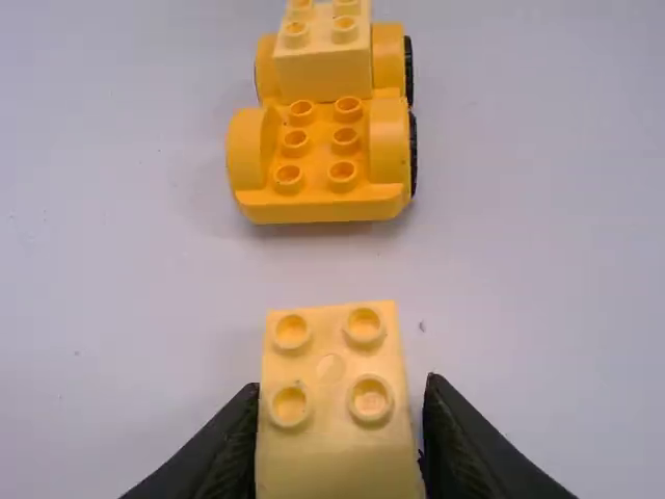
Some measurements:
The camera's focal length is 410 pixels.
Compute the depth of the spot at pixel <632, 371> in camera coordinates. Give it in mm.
100 millimeters
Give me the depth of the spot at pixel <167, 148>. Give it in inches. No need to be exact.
7 inches
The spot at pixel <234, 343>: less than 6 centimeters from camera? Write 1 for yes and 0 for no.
0
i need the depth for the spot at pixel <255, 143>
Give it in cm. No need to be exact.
12 centimeters
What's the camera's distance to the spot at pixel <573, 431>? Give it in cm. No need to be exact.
9 centimeters
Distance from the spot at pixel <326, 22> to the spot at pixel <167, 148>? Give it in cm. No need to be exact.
8 centimeters
